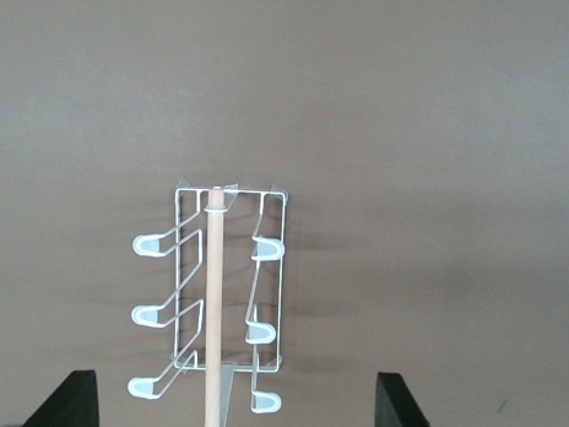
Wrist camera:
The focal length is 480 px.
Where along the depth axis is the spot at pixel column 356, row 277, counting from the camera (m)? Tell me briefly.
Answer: Around 0.596 m.
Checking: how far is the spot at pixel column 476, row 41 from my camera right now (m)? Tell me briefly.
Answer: Looks like 0.564 m.
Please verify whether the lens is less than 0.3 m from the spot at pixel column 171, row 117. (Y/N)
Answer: N
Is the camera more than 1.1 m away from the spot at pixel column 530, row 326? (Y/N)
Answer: N
